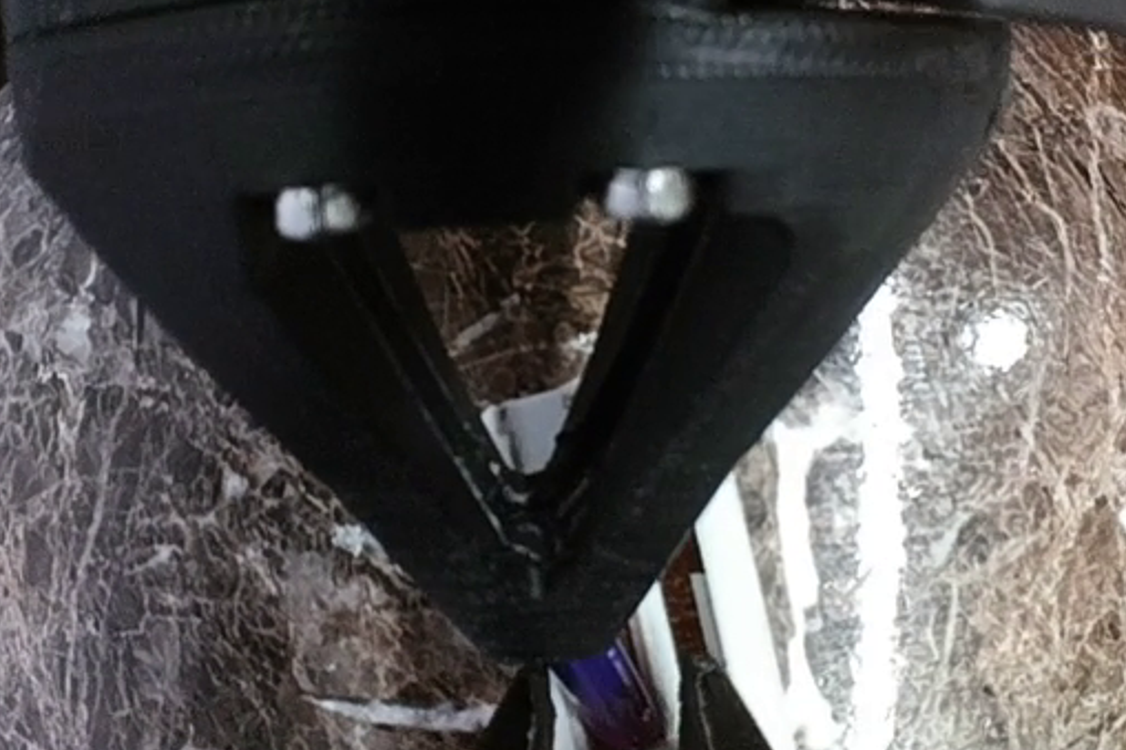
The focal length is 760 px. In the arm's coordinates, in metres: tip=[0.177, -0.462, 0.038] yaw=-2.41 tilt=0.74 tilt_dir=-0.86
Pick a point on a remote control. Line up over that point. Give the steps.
Remote control: at (751, 605)
Spot straight below the gripper: (618, 658)
Offset right in the image: about 0.024 m
Offset up in the image: about 0.008 m
Image right, in the arm's axes = (cos(yaw), sin(yaw)) = (cos(-2.41), sin(-2.41)) = (-0.744, -0.668)
Image up, in the arm's axes = (-sin(yaw), cos(yaw)) = (0.668, -0.744)
Move = offset right * image right + offset up * image up = 0.024 * (-0.744, -0.668) + 0.008 * (0.668, -0.744) = (-0.013, -0.022) m
Target = tip + move = (0.177, -0.462) + (-0.013, -0.022) = (0.164, -0.484) m
Length of the move = sqrt((-0.013)^2 + (-0.022)^2) = 0.026 m
Already lined up (within 0.02 m)? 0.026 >= 0.02, so no
